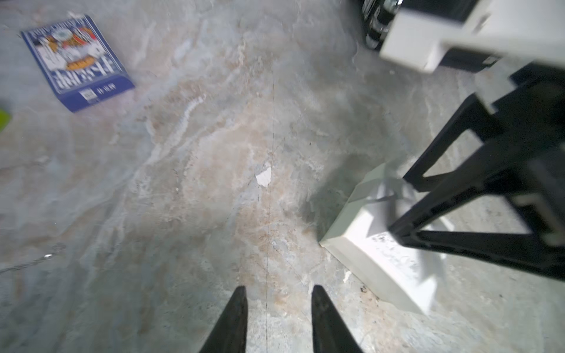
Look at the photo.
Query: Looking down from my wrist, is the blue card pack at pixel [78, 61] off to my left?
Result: yes
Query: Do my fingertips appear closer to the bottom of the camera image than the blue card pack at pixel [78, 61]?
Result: yes
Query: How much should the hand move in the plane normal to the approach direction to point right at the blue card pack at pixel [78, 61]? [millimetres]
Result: 187 millimetres left, 97 millimetres up
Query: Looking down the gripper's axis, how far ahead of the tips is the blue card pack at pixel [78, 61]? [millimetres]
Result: ~150 millimetres
